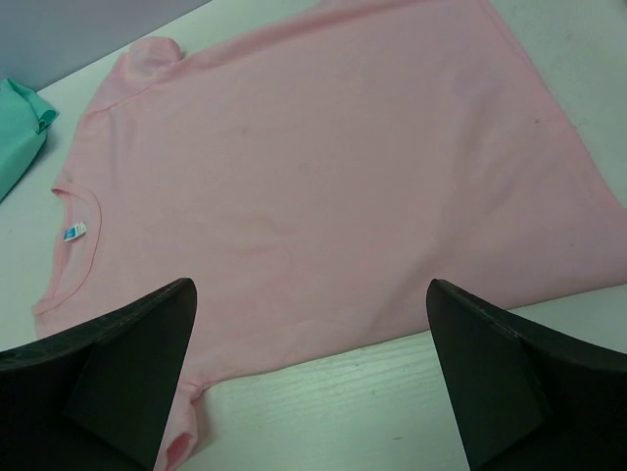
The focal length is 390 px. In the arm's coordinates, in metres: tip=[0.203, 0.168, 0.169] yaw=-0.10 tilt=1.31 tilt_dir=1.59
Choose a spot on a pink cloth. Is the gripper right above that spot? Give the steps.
Pink cloth: at (358, 151)
Going straight down, the gripper lands at: (395, 343)
Offset right in the picture ≈ -0.022 m
Offset up in the picture ≈ 0.186 m
Picture right, in the arm's axes = (cos(yaw), sin(yaw)) = (cos(-0.10), sin(-0.10)) = (0.995, -0.100)
Picture up, in the arm's axes = (-sin(yaw), cos(yaw)) = (0.100, 0.995)
Move = offset right · picture right + offset up · picture up = -0.022 · (0.995, -0.100) + 0.186 · (0.100, 0.995) = (-0.003, 0.187) m
Target = tip + move = (0.203, 0.168) + (-0.003, 0.187) = (0.200, 0.355) m
Distance to move = √((-0.003)² + 0.187²) = 0.187 m
Lined up (within 0.02 m)? 0.187 ≥ 0.02, so no
